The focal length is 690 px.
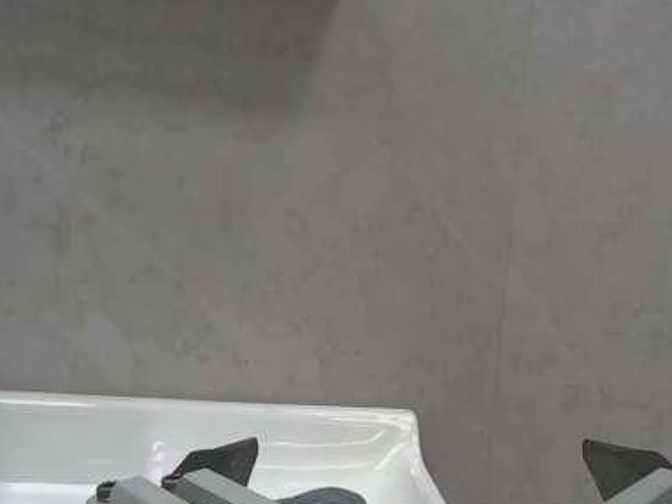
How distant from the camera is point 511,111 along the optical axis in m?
0.600

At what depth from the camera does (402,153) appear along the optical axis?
1.946ft

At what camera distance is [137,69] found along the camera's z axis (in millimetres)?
572

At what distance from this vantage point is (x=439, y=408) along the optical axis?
0.604m

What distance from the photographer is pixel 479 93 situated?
597 mm

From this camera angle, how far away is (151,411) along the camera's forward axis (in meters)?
0.556

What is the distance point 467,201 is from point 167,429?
31.7 centimetres

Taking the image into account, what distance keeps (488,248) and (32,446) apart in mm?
409

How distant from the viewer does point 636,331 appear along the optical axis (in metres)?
0.616

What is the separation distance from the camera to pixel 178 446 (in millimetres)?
552

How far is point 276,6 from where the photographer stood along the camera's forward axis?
0.581 meters

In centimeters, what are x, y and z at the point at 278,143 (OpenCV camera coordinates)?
(-4.7, -9.0, 58.3)

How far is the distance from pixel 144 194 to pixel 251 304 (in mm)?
125

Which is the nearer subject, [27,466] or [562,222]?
[27,466]

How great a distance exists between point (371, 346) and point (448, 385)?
79 mm

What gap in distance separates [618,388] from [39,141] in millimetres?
547

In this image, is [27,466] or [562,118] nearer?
[27,466]

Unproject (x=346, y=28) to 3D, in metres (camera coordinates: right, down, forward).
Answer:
(0.010, -0.187, 0.586)

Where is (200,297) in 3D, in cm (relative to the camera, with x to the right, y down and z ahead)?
(-11.2, 3.9, 58.1)

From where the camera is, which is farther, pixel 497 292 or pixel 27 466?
pixel 497 292

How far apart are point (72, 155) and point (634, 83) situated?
1.602 ft
